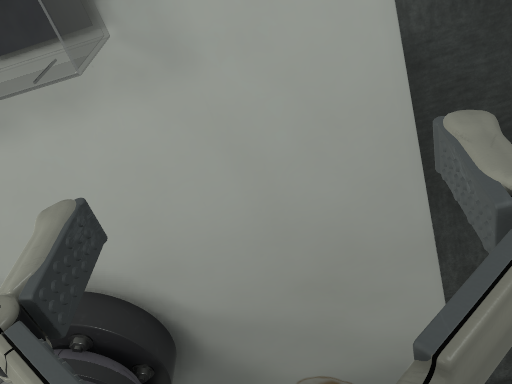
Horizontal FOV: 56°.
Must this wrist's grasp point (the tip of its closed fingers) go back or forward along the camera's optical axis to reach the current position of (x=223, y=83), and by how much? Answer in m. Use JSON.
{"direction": "forward", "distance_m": 0.253}

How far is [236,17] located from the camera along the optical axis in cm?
35.3

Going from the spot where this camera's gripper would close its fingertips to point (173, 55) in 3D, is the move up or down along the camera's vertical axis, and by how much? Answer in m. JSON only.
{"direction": "up", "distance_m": 0.101}

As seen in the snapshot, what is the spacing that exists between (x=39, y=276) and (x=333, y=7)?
303mm

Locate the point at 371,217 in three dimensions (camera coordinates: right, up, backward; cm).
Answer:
(11.1, -2.4, -46.3)

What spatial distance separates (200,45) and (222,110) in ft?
0.184

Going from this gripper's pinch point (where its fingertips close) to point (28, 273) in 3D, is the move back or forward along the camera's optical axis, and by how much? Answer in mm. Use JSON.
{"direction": "back", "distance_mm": 21}

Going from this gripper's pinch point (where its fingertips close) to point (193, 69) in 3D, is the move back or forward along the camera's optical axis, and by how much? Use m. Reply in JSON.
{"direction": "forward", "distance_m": 0.247}

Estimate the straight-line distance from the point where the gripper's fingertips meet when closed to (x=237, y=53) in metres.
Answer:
0.261

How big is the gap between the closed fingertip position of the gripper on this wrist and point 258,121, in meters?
0.279

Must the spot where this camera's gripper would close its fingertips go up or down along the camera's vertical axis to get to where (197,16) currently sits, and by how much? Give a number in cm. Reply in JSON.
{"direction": "up", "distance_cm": 12.5}

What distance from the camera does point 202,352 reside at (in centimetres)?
58.8

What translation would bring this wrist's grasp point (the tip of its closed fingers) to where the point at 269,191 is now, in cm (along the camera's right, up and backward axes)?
(1.2, -0.3, -31.6)

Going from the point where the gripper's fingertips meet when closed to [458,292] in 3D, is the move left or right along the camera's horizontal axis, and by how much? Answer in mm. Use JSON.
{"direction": "right", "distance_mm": 32}

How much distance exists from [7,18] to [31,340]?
32.3 cm

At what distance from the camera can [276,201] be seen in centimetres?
45.2

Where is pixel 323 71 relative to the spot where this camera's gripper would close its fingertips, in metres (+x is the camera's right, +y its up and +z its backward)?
(0.053, 0.091, -0.247)

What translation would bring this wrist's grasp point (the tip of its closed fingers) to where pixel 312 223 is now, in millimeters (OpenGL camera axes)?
(55, -34, -338)

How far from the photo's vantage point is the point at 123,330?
50.4cm

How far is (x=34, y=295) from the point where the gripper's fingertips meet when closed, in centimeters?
6.0
